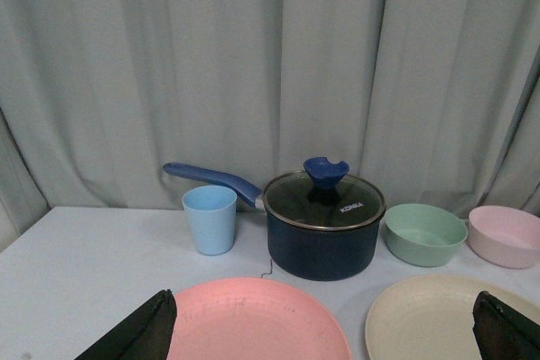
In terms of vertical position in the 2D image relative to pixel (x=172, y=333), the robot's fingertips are further up.
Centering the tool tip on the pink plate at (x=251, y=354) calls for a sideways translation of 0.044 meters to the left.
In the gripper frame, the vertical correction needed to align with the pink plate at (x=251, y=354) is 0.255 meters down.
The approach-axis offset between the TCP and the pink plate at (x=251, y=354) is 0.189 meters.
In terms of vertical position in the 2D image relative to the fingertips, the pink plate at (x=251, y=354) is further down.
